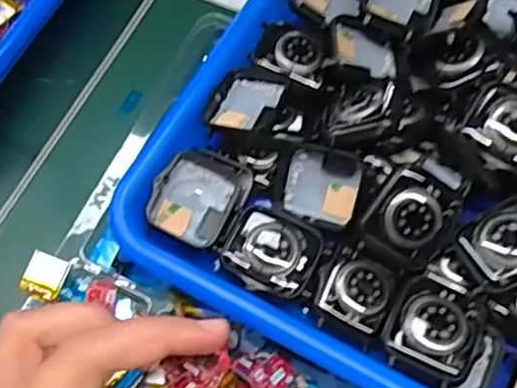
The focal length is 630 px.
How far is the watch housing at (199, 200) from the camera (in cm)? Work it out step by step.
Edge pixels: (218, 156), (175, 239)
Physical span: about 4.4 cm
Span in pixels = sqrt((218 - 175)^2 + (239 - 156)^2) = 93 px
Distance = focal length * physical span / span in pixels = 630 * 4.4 / 93 = 29.8 cm
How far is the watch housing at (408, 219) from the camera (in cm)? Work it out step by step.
Edge pixels: (438, 181), (384, 261)
Physical span: about 4.2 cm
Span in pixels = sqrt((438 - 384)^2 + (261 - 181)^2) = 97 px
Distance = focal length * physical span / span in pixels = 630 * 4.2 / 97 = 27.3 cm
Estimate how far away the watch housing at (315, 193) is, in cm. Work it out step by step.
Edge pixels: (281, 179), (358, 197)
Physical span: about 3.7 cm
Span in pixels = sqrt((358 - 281)^2 + (197 - 179)^2) = 79 px
Distance = focal length * physical span / span in pixels = 630 * 3.7 / 79 = 29.5 cm
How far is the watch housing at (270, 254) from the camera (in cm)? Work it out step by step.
Edge pixels: (228, 238), (315, 271)
Physical span: about 4.1 cm
Span in pixels = sqrt((315 - 228)^2 + (271 - 238)^2) = 93 px
Distance = focal length * physical span / span in pixels = 630 * 4.1 / 93 = 27.8 cm
